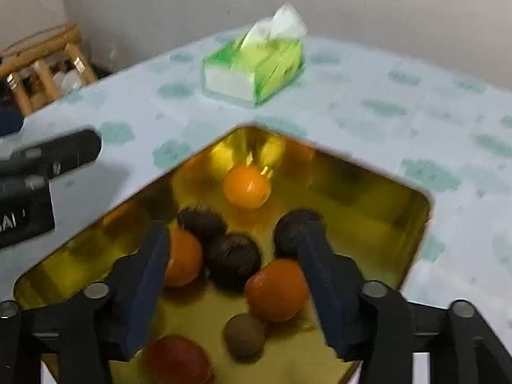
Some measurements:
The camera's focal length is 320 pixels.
<question>Between the small brown fruit @ (245, 336) and the gold tray, which is further from where the shot was taken?</question>
<answer>From the camera's viewpoint, the farther of the gold tray and the small brown fruit @ (245, 336) is the gold tray.</answer>
<question>The lone orange less wide than 8 centimeters? (Y/N)</question>
<answer>Y</answer>
<question>From the camera's point of view, which is nearer: the lone orange or the red fruit @ (179, 362)?</question>
<answer>Of the lone orange and the red fruit @ (179, 362), nearest the camera position is the red fruit.</answer>
